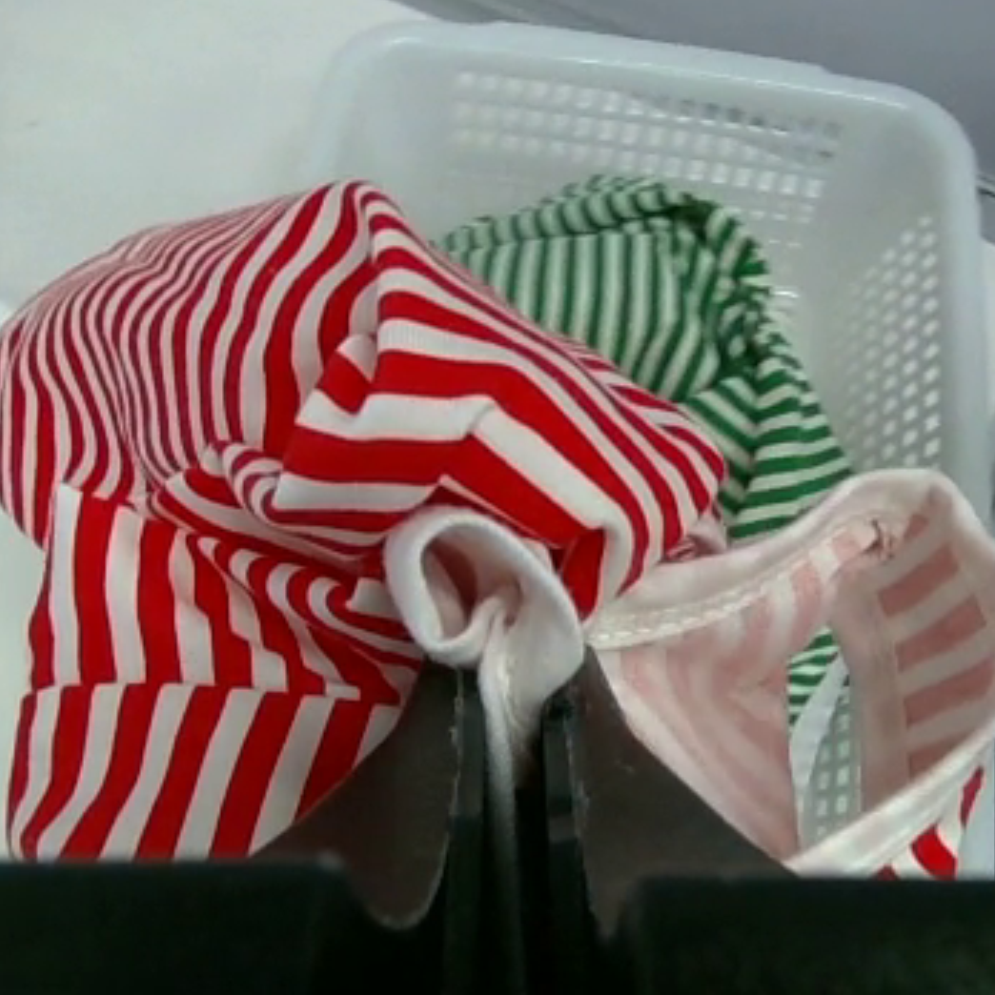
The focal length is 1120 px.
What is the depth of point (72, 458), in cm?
17.7
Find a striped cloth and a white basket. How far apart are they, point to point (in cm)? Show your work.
Striped cloth: at (233, 401), depth: about 15.6 cm
White basket: at (467, 121), depth: about 47.8 cm
Offset across the image: about 15.6 cm
Depth offset = 47.8 - 15.6 = 32.2 cm
Distance = sqrt(offset across the image^2 + depth offset^2) = sqrt(15.6^2 + 32.2^2) = 35.8 cm
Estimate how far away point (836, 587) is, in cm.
16.5
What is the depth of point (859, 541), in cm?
16.2
